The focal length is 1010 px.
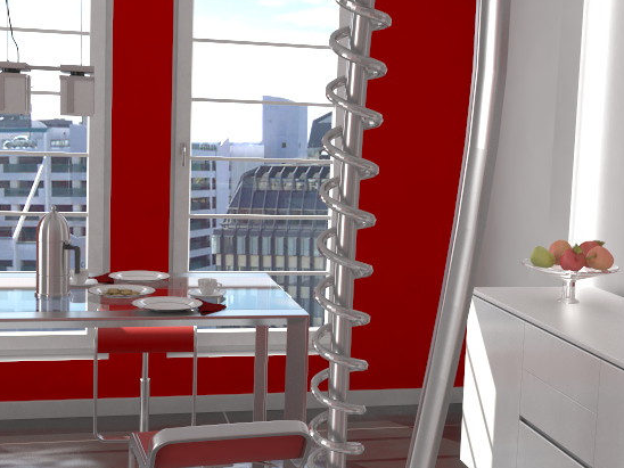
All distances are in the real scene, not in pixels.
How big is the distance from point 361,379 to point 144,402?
170 cm

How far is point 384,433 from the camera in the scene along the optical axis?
517cm

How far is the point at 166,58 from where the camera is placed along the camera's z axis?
5188 mm

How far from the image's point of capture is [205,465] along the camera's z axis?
99.6 inches

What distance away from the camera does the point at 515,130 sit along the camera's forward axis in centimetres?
510

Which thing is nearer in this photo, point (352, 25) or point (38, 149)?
point (352, 25)

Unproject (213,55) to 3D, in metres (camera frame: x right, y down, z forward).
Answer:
(-0.52, -0.94, 5.36)

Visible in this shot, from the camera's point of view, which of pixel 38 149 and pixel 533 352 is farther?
pixel 38 149

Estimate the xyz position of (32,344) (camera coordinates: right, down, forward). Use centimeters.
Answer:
(-145, 57, 534)

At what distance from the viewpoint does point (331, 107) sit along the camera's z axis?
5526mm

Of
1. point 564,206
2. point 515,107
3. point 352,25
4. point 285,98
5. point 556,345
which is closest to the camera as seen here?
point 352,25

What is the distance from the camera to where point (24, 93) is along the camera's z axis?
309cm

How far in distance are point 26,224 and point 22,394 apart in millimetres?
869

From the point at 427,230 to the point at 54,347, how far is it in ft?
6.88

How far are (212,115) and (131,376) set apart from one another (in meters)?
1.44

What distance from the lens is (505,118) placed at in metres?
5.23

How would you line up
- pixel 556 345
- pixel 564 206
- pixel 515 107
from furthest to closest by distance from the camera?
pixel 515 107 > pixel 564 206 > pixel 556 345

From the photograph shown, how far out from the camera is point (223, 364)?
5451 mm

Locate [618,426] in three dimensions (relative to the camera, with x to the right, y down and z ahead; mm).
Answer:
(968, 607, 3145)

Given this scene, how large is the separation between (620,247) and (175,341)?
2002 mm

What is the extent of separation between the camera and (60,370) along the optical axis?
528 cm

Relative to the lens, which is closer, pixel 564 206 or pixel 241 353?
pixel 564 206

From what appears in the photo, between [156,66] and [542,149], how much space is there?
6.52ft
